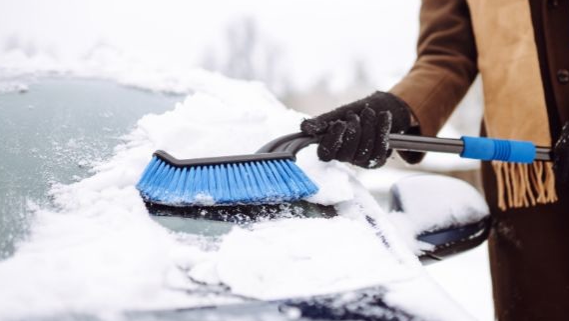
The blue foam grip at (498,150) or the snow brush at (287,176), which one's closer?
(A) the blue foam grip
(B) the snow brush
B

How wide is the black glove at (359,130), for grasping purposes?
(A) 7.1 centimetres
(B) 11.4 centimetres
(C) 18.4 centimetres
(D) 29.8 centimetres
B

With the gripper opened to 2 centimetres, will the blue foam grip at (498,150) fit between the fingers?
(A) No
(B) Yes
A

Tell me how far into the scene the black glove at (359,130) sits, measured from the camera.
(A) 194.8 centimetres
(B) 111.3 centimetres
B

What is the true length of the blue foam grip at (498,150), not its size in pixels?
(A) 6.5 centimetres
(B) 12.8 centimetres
B

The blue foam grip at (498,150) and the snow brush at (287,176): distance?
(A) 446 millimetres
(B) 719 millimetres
A

